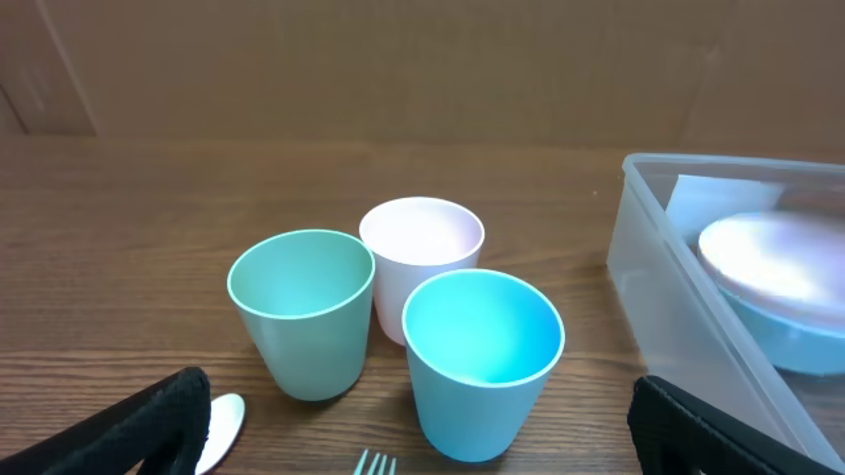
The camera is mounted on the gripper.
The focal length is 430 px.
Q: In a per-half count of items, which half's total, left or right, does the container seen at (688, 190) add to?
A: Right.
Q: Which direction, left or right, do you sweep the teal cup seen at (300, 277) to get it farther from the gripper, as the camera sees it?
A: Left.
